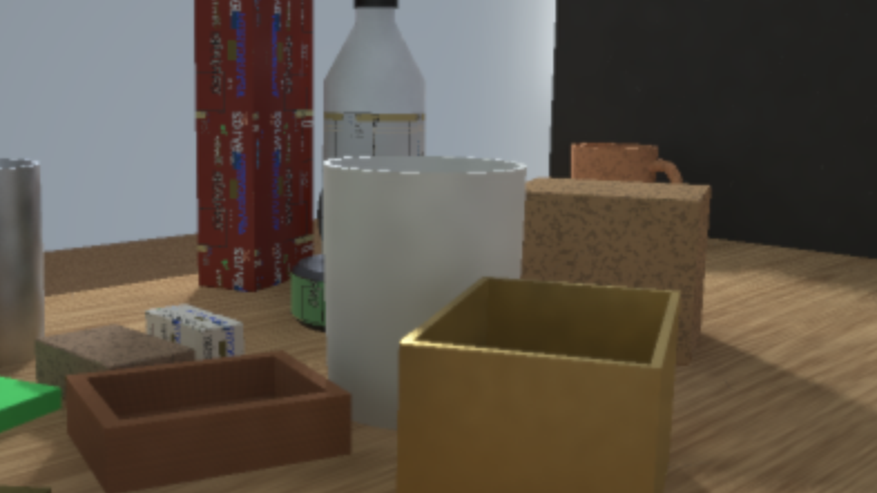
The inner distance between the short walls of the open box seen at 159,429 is 81 mm.
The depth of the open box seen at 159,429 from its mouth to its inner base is 18 mm.
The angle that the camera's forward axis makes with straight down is 81°.
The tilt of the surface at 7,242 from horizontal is 90°.
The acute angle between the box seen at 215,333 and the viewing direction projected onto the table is 45°.
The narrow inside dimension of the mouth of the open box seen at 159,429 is 57 mm.
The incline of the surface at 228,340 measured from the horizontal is 90°.
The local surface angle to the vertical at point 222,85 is 0°.
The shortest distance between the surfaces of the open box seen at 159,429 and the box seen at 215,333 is 69 mm.
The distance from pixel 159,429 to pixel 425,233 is 128 mm.
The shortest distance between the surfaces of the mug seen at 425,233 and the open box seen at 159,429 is 15 mm.
